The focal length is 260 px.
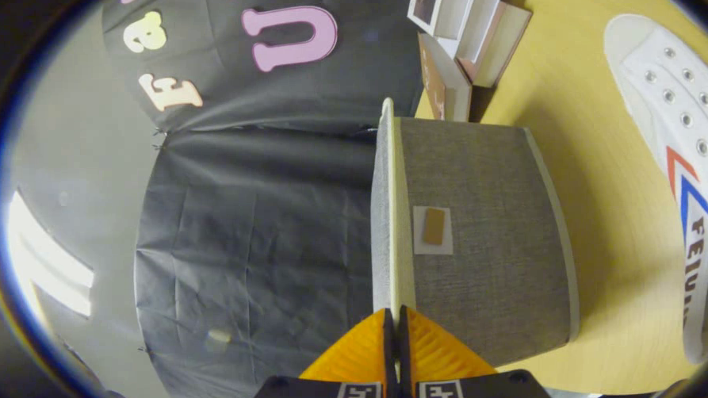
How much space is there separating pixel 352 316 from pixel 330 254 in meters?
0.26

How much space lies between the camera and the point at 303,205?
3.225 ft

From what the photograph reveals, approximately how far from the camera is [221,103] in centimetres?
101.1

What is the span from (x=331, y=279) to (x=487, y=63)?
842mm

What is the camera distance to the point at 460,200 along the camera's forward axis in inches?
7.89

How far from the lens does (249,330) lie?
0.81m

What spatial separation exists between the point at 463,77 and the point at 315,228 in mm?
767

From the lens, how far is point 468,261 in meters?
0.18

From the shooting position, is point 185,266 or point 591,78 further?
point 185,266

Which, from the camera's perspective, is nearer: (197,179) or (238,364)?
(238,364)

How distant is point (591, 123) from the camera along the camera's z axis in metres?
0.16

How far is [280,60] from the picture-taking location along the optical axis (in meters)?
0.81

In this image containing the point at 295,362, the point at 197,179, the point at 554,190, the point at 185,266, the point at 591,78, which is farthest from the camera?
the point at 197,179

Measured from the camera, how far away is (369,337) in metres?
0.11

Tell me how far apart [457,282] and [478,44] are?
35.3 cm

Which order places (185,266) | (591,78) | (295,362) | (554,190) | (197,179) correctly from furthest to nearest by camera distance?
(197,179) → (185,266) → (295,362) → (554,190) → (591,78)

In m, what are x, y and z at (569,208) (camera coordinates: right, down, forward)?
(0.213, 0.009, 0.195)

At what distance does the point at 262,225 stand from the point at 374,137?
61.9cm

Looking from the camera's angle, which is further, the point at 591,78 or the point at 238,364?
the point at 238,364

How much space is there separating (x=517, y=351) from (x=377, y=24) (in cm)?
93.3

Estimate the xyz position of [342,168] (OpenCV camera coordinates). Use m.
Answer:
(-0.047, -0.140, 1.035)

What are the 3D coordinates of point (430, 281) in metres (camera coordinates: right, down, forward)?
(0.053, 0.068, 0.171)

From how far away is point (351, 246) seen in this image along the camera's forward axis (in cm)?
90.8
